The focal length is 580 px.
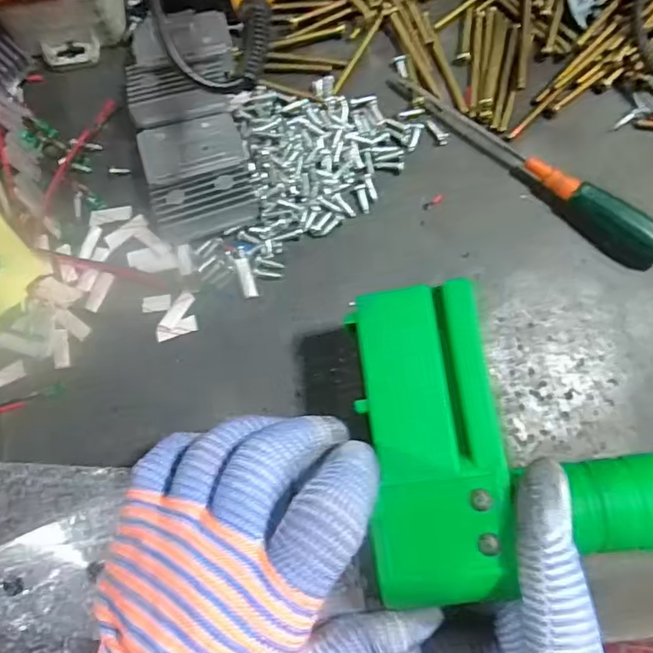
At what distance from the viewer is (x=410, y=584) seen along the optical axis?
0.637 feet

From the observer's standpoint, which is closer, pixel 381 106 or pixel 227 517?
pixel 227 517

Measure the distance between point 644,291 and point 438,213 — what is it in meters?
0.101

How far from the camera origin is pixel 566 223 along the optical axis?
28.1cm

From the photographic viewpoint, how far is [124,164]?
27.9 centimetres

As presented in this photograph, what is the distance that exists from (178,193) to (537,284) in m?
0.170

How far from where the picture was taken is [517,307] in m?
0.272

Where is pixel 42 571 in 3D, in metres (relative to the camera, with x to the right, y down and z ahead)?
(-0.116, 0.100, 0.224)

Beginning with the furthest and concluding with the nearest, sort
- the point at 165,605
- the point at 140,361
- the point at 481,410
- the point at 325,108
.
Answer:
the point at 325,108 > the point at 140,361 > the point at 481,410 > the point at 165,605

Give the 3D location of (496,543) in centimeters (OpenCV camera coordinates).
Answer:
(5.7, 7.3, 19.4)

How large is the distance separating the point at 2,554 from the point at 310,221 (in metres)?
0.196

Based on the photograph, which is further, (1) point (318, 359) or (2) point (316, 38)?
(2) point (316, 38)

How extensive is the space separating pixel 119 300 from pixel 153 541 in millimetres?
117

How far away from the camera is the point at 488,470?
0.659 ft

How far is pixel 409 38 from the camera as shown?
0.297 m

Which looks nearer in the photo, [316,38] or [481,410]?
[481,410]

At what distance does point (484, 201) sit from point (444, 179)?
0.86 inches

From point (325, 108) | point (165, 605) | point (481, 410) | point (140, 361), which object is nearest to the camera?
point (165, 605)

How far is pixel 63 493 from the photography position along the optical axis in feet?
0.768

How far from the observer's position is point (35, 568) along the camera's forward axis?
224 millimetres

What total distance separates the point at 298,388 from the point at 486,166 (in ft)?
0.465

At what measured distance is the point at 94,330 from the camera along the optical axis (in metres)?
0.257

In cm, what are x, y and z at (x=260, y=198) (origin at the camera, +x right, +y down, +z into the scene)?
(-3.1, -5.9, 26.9)
